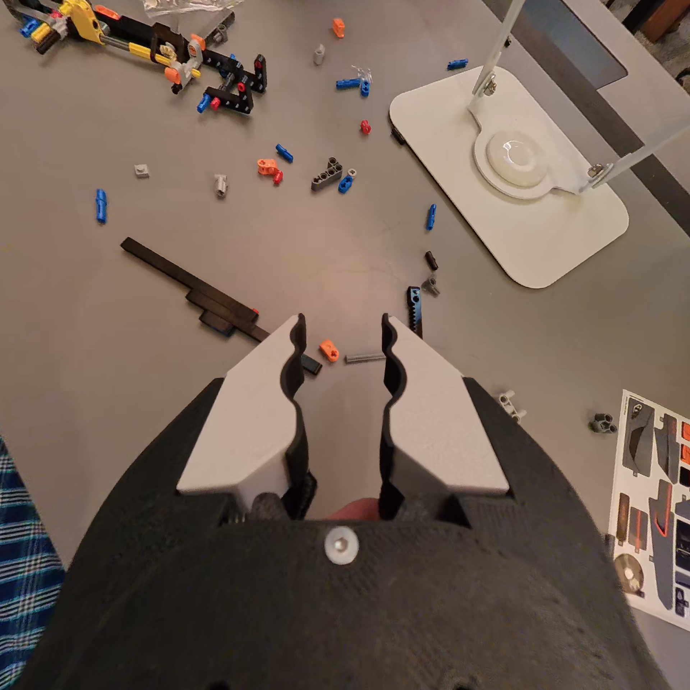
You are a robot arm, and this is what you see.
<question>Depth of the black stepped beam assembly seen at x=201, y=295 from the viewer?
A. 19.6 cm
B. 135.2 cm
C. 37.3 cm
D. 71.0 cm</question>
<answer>A.</answer>
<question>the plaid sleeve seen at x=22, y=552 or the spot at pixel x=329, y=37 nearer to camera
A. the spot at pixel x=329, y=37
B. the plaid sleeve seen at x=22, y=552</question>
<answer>B.</answer>
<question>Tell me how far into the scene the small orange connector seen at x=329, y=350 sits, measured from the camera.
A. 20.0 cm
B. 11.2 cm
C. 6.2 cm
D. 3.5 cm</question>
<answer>A.</answer>
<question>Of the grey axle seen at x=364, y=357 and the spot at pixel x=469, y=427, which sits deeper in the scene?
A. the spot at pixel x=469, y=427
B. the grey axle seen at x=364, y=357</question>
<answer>B.</answer>
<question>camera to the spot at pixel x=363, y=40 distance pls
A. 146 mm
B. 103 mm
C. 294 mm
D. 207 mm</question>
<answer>C.</answer>
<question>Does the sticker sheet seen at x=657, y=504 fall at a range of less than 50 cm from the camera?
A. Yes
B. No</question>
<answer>A.</answer>
